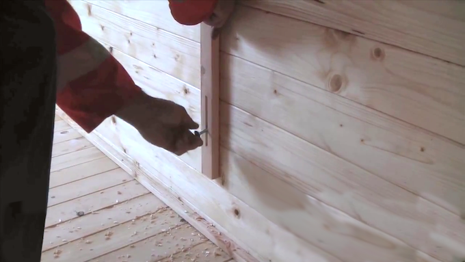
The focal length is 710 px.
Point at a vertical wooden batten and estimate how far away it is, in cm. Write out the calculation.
Location: (210, 101)
Endpoints: (208, 26), (211, 178)
Span in the image = sqrt((211 - 208)^2 + (178 - 26)^2) = 152 px
Actual span ≈ 36.0 cm
Depth = focal length * actual span / span in the image = 710 * 36.0 / 152 = 168.2 cm
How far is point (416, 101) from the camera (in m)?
1.286
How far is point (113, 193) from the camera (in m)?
2.127
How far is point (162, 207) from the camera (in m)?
2.054
